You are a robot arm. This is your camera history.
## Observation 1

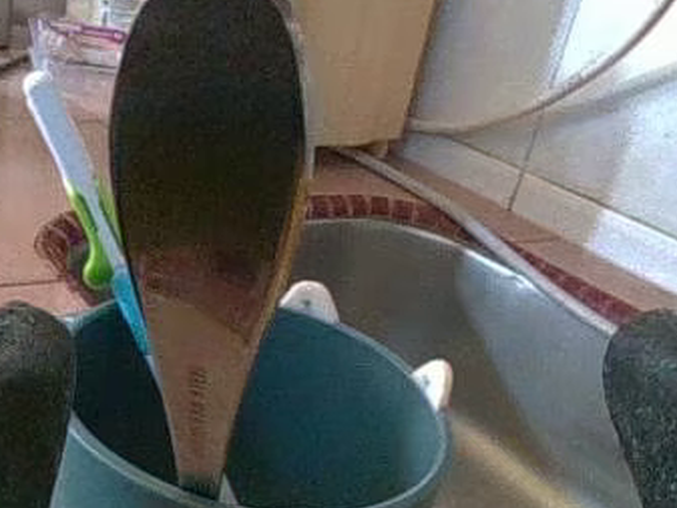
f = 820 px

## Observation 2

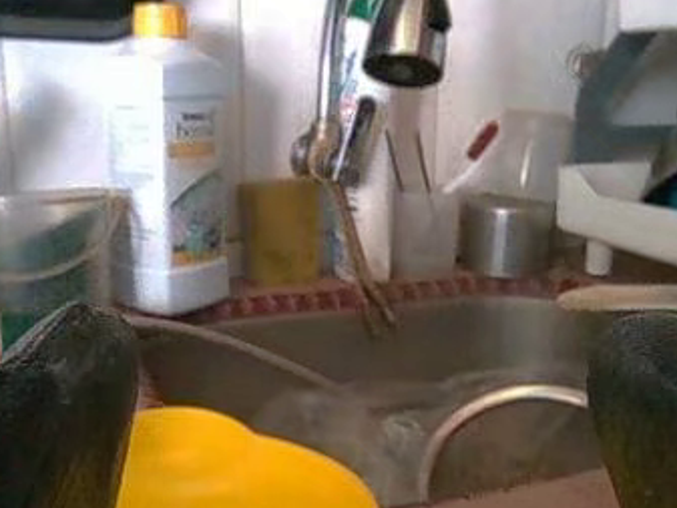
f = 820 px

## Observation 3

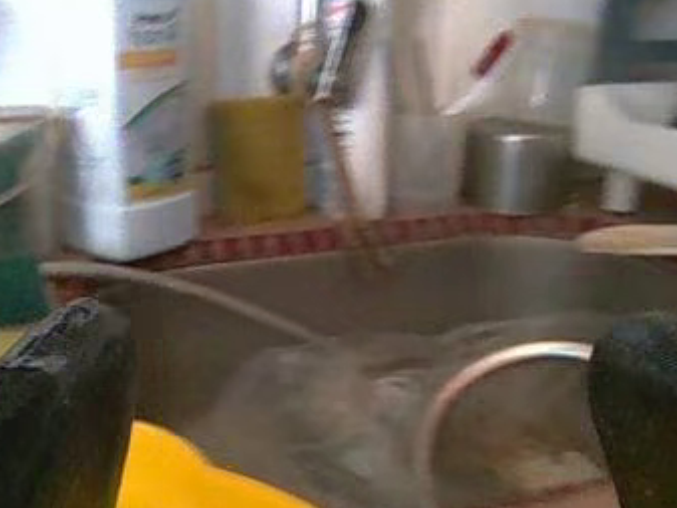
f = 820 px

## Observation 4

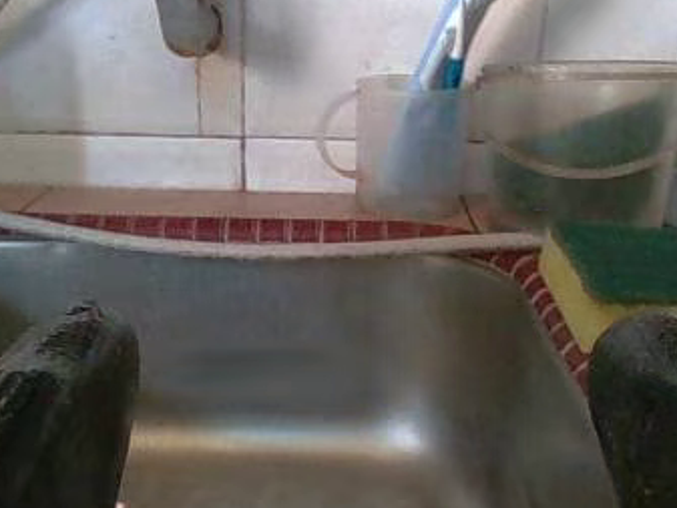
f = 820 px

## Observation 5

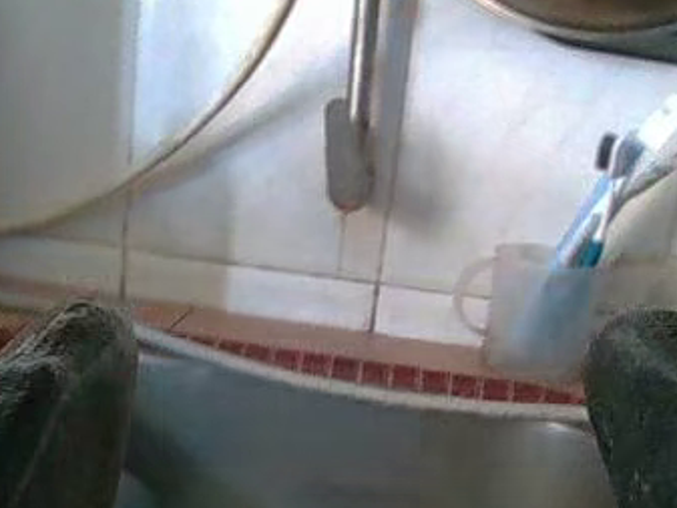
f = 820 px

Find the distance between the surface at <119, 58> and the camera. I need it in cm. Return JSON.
{"answer_cm": 56.9}

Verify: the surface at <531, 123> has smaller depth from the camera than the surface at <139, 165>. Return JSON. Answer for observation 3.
{"answer": false}

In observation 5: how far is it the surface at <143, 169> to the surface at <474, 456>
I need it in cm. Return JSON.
{"answer_cm": 29.6}

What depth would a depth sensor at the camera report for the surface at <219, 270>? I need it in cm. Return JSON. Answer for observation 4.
{"answer_cm": 48.0}

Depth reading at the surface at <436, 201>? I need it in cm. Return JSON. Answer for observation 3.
{"answer_cm": 65.8}

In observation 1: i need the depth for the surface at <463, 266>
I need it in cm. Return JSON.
{"answer_cm": 61.1}

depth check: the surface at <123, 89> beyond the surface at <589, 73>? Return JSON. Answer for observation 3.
{"answer": false}

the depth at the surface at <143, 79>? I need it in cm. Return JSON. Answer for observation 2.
{"answer_cm": 57.8}

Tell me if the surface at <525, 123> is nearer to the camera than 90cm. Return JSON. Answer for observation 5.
{"answer": true}

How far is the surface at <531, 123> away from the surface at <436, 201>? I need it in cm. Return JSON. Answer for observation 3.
{"answer_cm": 10.3}

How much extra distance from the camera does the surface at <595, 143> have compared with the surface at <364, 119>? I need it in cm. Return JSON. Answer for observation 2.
{"answer_cm": 13.3}

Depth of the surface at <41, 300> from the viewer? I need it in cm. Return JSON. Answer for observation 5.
{"answer_cm": 54.8}

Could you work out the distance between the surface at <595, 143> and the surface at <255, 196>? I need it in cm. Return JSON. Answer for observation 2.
{"answer_cm": 33.4}

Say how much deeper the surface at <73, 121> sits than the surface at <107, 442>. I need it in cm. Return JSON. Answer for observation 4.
{"answer_cm": 45.7}

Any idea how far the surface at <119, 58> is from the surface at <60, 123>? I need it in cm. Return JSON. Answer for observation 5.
{"answer_cm": 6.4}

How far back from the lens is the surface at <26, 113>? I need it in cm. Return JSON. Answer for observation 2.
{"answer_cm": 63.2}

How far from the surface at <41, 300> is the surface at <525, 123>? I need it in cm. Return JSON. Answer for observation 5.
{"answer_cm": 35.1}

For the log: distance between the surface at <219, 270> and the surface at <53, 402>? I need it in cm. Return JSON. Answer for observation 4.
{"answer_cm": 41.0}

